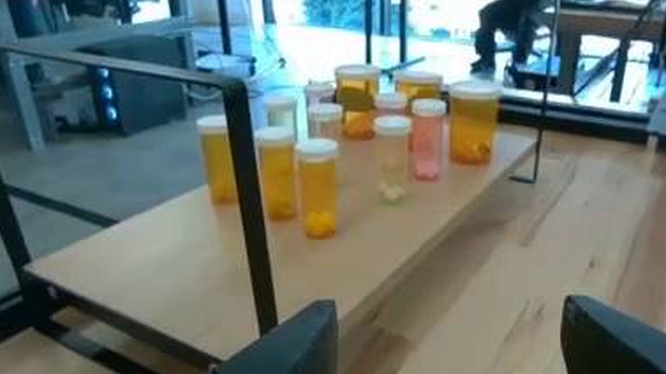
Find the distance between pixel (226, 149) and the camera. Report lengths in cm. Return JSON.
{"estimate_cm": 41.6}

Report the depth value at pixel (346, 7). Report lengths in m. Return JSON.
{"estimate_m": 4.012}

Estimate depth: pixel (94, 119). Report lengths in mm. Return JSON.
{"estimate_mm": 3698}

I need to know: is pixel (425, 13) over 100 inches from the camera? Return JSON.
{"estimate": true}

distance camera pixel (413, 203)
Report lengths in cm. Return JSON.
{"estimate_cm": 42.8}

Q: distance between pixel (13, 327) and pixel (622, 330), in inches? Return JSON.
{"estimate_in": 15.0}

